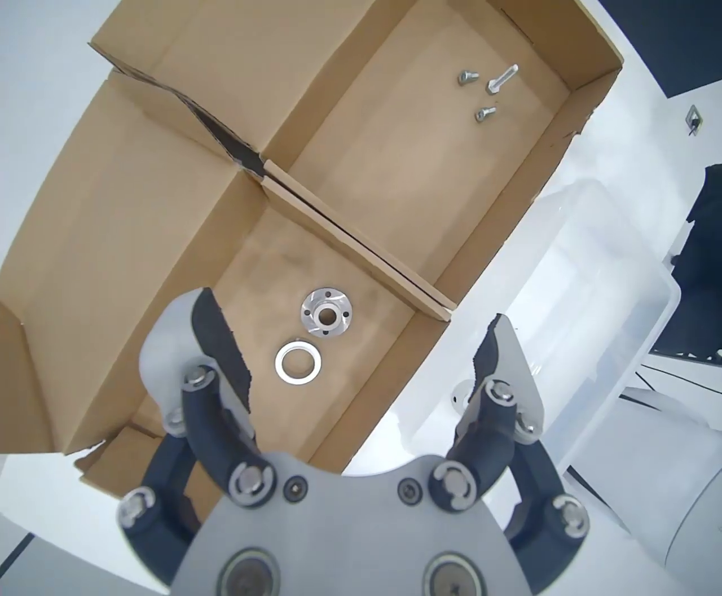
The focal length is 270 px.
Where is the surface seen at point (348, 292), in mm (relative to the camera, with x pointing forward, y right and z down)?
(301, -3, -10)

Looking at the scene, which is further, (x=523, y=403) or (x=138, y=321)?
(x=138, y=321)

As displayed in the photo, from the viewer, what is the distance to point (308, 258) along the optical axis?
11.34 inches

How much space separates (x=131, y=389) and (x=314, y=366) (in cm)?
18.3

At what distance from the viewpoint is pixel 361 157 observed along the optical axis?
0.913 feet

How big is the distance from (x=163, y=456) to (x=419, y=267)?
282 millimetres

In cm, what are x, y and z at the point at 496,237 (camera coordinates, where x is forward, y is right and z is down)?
(26.6, 14.4, -6.4)

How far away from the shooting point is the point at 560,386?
0.37 meters

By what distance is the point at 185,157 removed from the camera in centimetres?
22.4

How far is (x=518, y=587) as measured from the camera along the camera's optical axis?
4.4 centimetres

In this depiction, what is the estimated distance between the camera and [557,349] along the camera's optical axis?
365 mm

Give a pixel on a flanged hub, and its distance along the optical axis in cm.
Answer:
(326, 314), 28.8 cm

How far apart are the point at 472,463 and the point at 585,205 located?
0.994 feet

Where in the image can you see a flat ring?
(298,362)

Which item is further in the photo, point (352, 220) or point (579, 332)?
point (579, 332)

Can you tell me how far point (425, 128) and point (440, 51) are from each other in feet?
0.27

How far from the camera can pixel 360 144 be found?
0.905ft

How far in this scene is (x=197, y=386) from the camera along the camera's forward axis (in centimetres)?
7.4

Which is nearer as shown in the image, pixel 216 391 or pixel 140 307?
pixel 216 391
